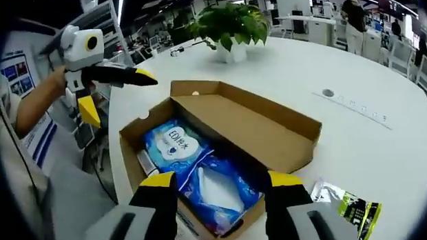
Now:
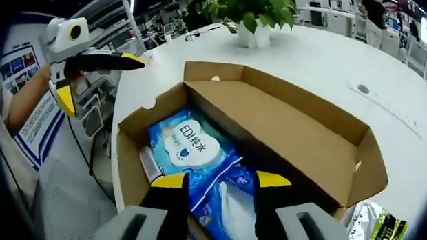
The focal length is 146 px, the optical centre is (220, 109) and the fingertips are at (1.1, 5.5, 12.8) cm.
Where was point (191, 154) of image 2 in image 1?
[177, 151]
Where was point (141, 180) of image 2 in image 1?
[139, 174]
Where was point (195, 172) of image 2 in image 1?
[181, 163]
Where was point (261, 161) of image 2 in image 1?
[227, 152]
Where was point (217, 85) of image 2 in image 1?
[197, 99]
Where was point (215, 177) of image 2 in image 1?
[195, 164]
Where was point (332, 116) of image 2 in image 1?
[290, 118]
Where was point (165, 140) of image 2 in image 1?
[157, 142]
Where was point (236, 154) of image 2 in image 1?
[210, 148]
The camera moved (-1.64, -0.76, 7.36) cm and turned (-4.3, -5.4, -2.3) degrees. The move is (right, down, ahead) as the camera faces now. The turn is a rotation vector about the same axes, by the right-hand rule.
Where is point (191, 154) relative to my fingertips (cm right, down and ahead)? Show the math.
Same point in image 1: (177, 151)
Lens distortion: small
Without the rotation = (177, 151) rotated by (4.3, 5.4, 2.3) degrees = (191, 137)
Shift in y = 137 − 154 = -17 px
Pixels from centre = 137 − 109 = 28 px
Depth = (focal length × move down − pixels from centre × move ahead) ÷ shift = (146 × (-0.76) − 28 × 7.36) ÷ (-17) = (-110.96 − 206.08) ÷ (-17) = -317.04 ÷ (-17) = 18.6 cm
Right of the camera ≈ -3.9 cm
Down from the camera ≈ 6.0 cm
Offset = (right, down, depth) − fingertips = (-3.9, 6.0, 18.6) − (1.1, 5.5, 12.8) = (-5.0, 0.5, 5.8) cm
Between the fingers? no
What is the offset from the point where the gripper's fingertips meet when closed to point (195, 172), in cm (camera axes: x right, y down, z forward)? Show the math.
Same point in image 1: (181, 163)
Lens distortion: small
Without the rotation = (181, 163) rotated by (4.3, 5.4, 2.3) degrees = (194, 149)
Shift in y = 149 − 172 = -23 px
Pixels from centre = 149 − 109 = 40 px
Depth = (focal length × move down − pixels from centre × move ahead) ÷ shift = (146 × (-0.76) − 40 × 7.36) ÷ (-23) = (-110.96 − 294.4) ÷ (-23) = -405.36 ÷ (-23) = 17.6 cm
Right of the camera ≈ -3.2 cm
Down from the camera ≈ 8.2 cm
Offset = (right, down, depth) − fingertips = (-3.2, 8.2, 17.6) − (1.1, 5.5, 12.8) = (-4.3, 2.7, 4.8) cm
Between the fingers? no
